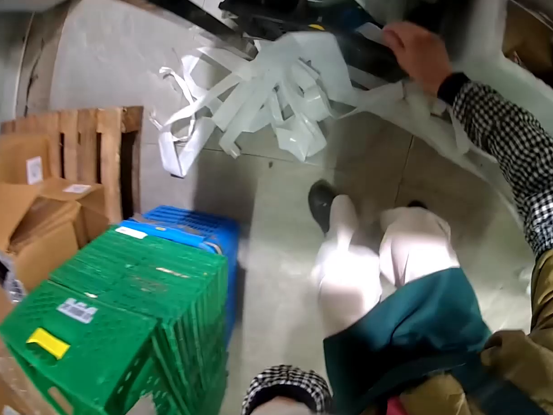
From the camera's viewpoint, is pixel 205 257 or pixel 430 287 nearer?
pixel 430 287

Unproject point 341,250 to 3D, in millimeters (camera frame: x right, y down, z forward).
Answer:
(122, 80, 512)

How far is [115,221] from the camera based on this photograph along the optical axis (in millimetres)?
951

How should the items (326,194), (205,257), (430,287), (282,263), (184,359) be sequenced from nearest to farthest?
(430,287) → (184,359) → (205,257) → (326,194) → (282,263)

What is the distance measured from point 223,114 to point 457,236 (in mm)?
959

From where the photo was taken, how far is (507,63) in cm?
29.7

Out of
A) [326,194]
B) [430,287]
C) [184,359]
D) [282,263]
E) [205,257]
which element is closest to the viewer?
[430,287]

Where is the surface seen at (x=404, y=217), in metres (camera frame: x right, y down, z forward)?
(0.260, 0.018, 0.527)

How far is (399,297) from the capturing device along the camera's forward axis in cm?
43.6

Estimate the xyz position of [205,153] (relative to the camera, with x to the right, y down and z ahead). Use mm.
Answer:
(-254, -190, 953)

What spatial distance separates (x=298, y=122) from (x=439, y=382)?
0.72 meters

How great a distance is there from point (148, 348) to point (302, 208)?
0.67m

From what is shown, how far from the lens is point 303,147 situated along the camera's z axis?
0.81 m

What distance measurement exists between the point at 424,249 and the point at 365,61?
45.3cm

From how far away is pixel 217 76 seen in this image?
85.0cm

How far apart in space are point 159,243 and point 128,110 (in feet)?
1.71

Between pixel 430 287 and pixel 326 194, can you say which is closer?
pixel 430 287

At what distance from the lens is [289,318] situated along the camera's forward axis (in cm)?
113.9

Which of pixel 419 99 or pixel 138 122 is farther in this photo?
pixel 138 122

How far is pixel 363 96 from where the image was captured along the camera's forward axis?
72.9 cm

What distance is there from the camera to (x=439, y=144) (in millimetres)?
795

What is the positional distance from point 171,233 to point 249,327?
2.180ft

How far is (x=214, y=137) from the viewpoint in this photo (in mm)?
914
